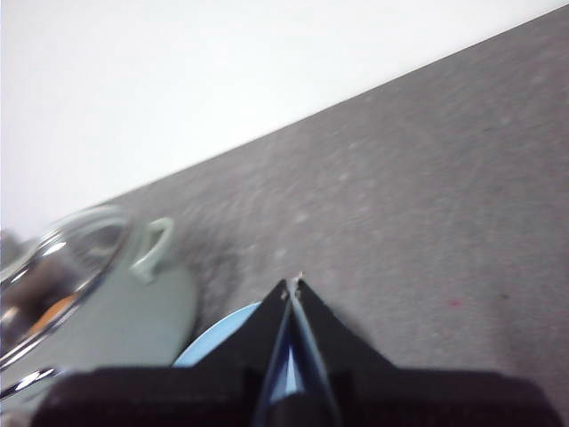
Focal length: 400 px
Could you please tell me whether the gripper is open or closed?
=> It looks closed
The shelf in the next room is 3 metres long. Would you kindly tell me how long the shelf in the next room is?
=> 3 metres
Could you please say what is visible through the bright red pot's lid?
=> The pot is pale grey, not red
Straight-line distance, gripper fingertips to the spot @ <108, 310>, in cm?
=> 26.6
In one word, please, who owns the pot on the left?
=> Unknown
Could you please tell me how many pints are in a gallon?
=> There are 8 pints in a gallon.
